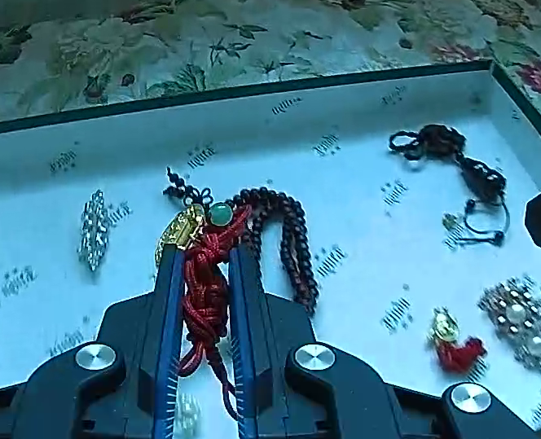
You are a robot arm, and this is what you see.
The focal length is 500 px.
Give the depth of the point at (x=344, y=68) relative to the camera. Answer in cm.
Around 33.6 centimeters.
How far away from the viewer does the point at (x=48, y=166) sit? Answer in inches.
The depth is 10.1 inches.
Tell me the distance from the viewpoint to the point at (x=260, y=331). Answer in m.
I'd estimate 0.091 meters.
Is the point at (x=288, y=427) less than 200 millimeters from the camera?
Yes
